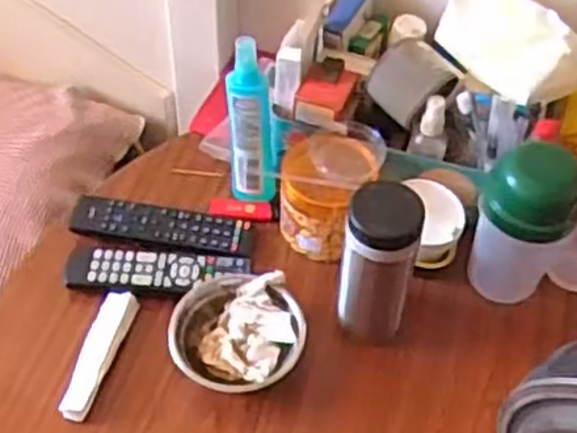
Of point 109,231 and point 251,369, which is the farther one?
point 109,231

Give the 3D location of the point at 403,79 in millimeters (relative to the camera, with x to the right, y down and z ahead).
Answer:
(116, -139, 828)

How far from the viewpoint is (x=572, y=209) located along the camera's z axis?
731mm

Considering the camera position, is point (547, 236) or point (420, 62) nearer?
point (547, 236)

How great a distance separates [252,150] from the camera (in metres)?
0.83

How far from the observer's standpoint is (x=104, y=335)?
0.78 m

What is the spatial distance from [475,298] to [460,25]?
0.28 metres

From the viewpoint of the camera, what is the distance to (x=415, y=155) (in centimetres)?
85.7

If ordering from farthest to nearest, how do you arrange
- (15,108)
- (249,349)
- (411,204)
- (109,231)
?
(15,108), (109,231), (249,349), (411,204)

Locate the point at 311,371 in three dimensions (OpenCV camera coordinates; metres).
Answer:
(0.022, 0.147, 0.774)

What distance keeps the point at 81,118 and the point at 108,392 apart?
1.590 feet

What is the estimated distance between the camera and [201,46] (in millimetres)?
999

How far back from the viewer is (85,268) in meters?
0.81

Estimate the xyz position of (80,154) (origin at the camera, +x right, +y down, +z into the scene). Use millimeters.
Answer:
(-269, -81, 1055)

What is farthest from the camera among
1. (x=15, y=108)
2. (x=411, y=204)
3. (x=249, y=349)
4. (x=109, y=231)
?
(x=15, y=108)

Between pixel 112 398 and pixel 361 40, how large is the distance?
45.7cm

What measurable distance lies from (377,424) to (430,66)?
35.5 cm

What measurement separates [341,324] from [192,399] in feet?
0.53

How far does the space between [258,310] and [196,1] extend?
39.9 cm

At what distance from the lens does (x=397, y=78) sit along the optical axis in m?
0.83

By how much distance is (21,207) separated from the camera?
103.1cm

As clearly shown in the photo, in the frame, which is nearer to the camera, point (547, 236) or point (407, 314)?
point (547, 236)

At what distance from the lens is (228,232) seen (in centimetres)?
85.5
